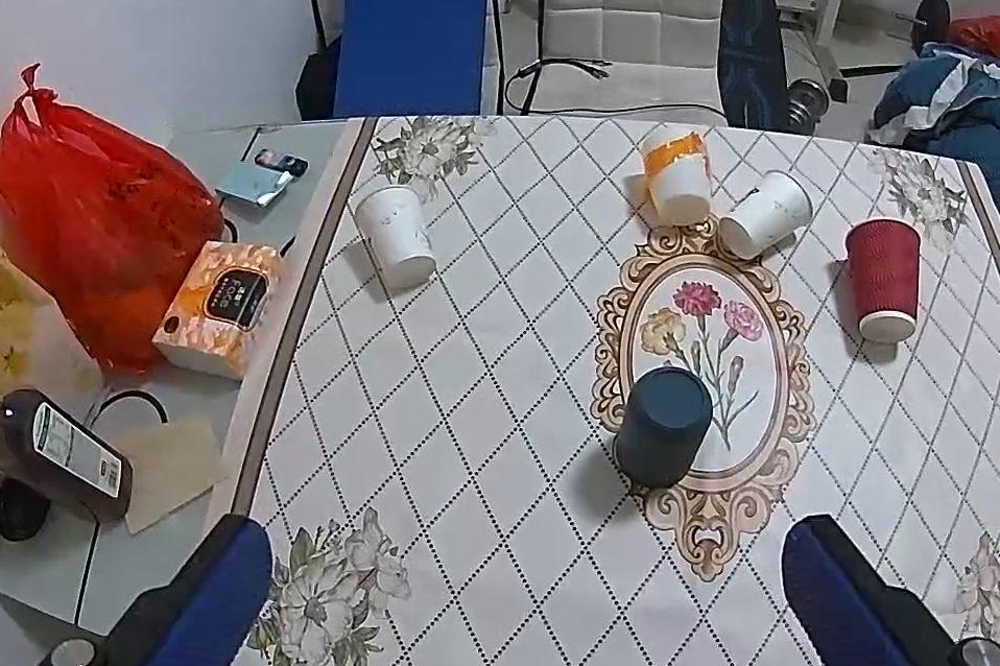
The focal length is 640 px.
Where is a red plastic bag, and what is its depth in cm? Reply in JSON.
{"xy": [92, 219], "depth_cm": 53.5}
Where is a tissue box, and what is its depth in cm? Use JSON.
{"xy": [221, 304], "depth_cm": 59.2}
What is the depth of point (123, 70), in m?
0.69
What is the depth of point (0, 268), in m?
0.43
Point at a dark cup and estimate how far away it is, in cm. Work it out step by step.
Location: (663, 425)
Edge pixels: (623, 417), (701, 444)
Size in the image = sqrt((701 - 623)^2 + (444 - 417)^2) = 83 px
Real size ≈ 6.3 cm
Depth = focal length * real size / size in the image = 640 * 6.3 / 83 = 48.6 cm
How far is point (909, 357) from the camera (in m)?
0.58
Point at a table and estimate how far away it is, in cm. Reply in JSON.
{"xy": [456, 417], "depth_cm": 57.7}
